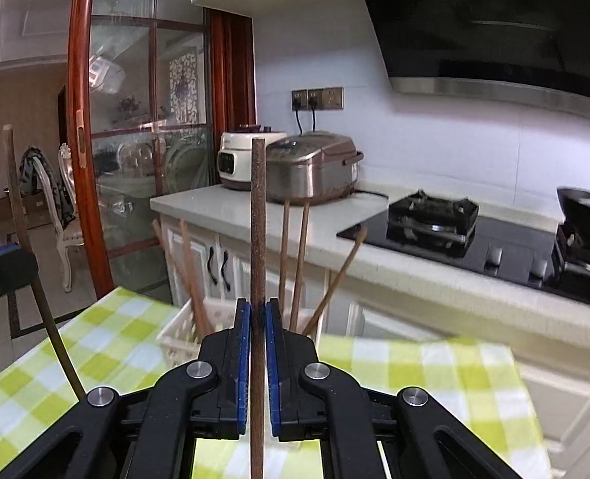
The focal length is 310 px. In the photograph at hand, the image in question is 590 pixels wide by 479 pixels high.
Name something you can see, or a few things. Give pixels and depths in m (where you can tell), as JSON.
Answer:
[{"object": "white slotted basket", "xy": [181, 334]}, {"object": "yellow-green checked cloth", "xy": [51, 380], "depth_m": 0.337}, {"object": "red-framed glass door", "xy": [148, 151]}]

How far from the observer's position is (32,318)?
60.39 inches

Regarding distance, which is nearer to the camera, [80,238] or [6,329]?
[6,329]

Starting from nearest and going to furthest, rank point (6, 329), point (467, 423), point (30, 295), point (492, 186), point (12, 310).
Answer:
point (467, 423) < point (492, 186) < point (6, 329) < point (12, 310) < point (30, 295)

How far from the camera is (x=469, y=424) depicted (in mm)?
310

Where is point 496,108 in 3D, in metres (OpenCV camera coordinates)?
(0.655, -0.405, 0.787)

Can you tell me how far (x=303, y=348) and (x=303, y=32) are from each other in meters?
1.38

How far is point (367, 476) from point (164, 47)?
1507 mm

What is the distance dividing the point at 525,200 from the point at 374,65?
703 mm

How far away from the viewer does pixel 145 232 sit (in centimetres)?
128.3

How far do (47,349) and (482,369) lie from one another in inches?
28.61

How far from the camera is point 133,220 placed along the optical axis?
3.990 feet

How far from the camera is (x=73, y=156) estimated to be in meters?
0.92

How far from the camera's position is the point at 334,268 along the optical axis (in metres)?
0.62

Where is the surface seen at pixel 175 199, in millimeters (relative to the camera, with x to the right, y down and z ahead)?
(-435, -149, 1088)

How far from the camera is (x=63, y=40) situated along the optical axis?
285.6 centimetres

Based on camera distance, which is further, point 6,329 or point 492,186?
point 6,329

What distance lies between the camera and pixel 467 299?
45.9cm
